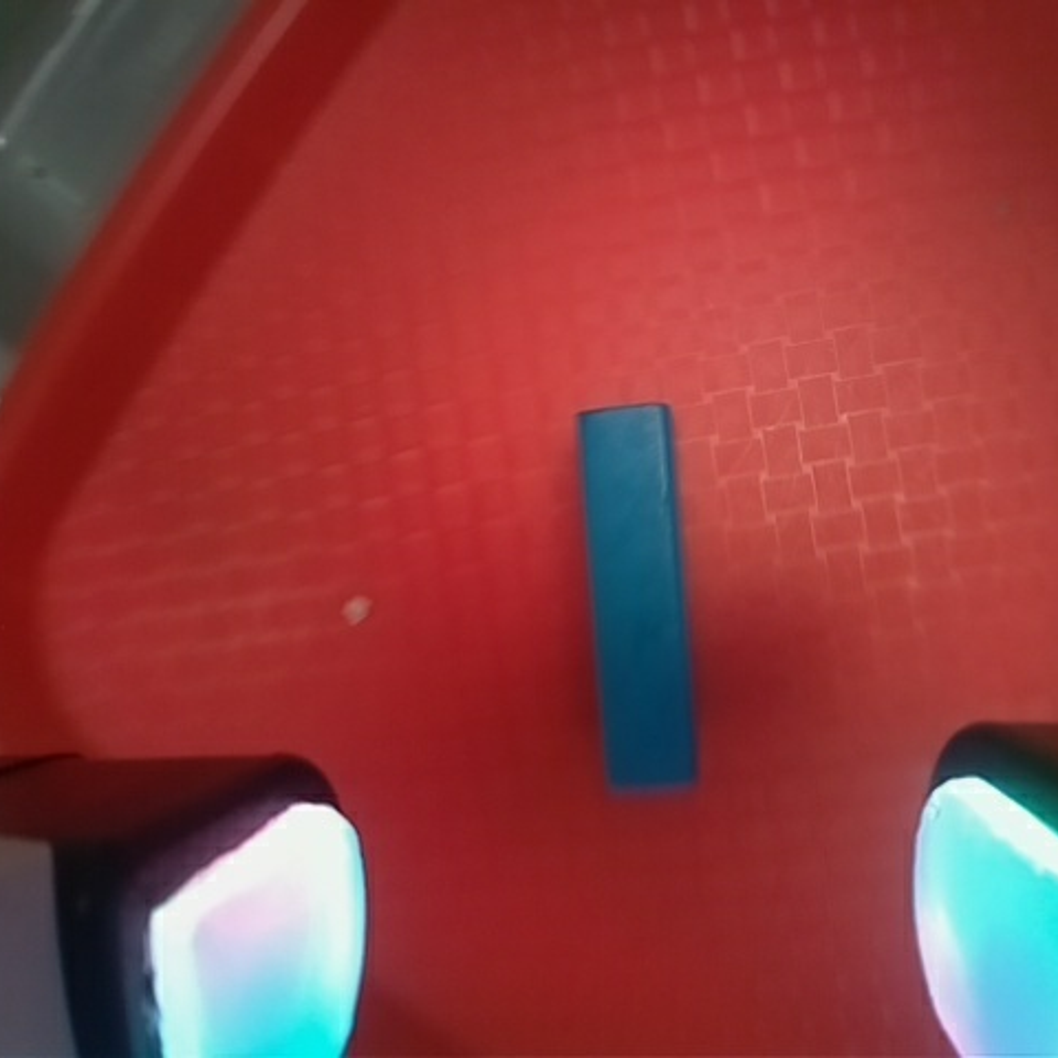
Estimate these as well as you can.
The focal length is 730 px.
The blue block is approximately 15 mm in width.
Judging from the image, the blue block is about 59 mm long.
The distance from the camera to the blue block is 114 mm.
